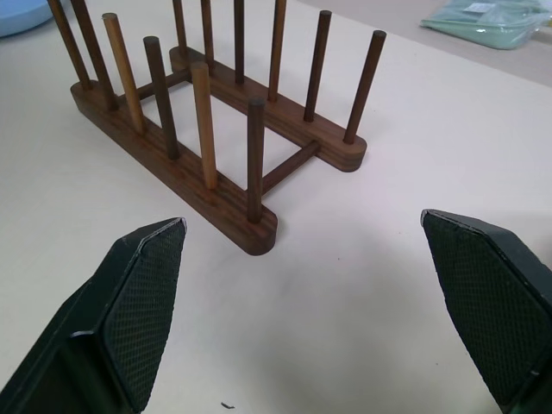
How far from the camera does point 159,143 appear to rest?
0.23m

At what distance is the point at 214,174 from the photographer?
197 millimetres

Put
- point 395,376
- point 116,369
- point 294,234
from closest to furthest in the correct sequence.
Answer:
point 116,369, point 395,376, point 294,234

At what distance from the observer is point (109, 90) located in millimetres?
241

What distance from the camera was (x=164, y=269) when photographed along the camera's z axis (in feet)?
0.28

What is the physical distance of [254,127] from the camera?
0.491 feet

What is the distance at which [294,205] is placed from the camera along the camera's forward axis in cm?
21.8

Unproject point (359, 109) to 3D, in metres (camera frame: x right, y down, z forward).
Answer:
(0.056, -0.063, 0.218)

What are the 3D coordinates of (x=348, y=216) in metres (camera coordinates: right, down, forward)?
(0.048, 0.006, 0.212)

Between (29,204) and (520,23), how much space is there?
19.63 inches

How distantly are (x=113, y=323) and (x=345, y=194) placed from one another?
18.5 centimetres

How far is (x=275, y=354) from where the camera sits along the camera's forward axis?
0.511ft

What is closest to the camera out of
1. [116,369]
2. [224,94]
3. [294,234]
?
[116,369]

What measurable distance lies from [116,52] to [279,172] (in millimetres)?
121

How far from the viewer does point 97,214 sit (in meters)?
0.21

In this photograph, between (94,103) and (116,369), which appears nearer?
(116,369)

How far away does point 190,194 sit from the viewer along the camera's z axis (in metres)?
0.21

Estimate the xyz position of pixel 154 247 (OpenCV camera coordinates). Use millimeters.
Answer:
(-27, 9, 79)

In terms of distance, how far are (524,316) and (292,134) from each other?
0.21 m

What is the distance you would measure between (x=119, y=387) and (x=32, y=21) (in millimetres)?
419

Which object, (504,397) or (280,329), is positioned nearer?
(504,397)

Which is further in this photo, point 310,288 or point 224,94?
point 224,94
